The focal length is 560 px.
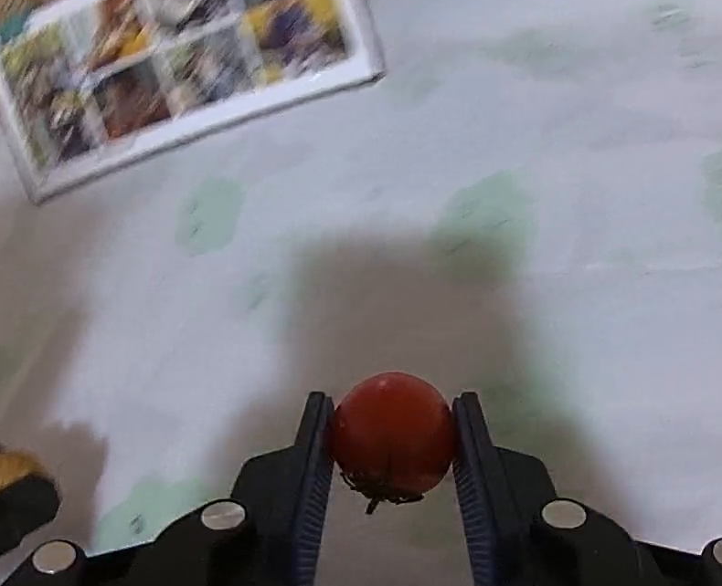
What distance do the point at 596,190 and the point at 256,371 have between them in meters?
0.17

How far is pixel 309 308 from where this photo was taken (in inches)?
9.26

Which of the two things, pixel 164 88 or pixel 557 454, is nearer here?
pixel 557 454

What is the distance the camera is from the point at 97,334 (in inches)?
10.34

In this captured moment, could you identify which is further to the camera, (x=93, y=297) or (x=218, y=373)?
(x=93, y=297)

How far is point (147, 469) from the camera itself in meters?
0.20

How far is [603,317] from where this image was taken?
0.19 meters

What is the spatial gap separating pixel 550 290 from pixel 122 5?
0.35 metres

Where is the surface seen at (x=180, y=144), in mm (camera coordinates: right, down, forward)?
(-134, -109, 391)

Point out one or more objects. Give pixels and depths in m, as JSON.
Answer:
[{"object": "red tomato", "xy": [391, 434], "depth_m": 0.111}]

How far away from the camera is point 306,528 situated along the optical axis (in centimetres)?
8.3

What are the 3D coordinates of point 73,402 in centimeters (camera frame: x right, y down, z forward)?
(-13.3, 5.1, 23.4)

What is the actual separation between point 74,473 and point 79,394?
0.04 meters

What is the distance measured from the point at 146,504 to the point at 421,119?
252 millimetres

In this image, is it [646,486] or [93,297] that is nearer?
[646,486]

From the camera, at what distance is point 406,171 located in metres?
0.29

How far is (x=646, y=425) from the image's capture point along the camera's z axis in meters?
0.16

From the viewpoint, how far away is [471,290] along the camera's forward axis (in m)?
0.22
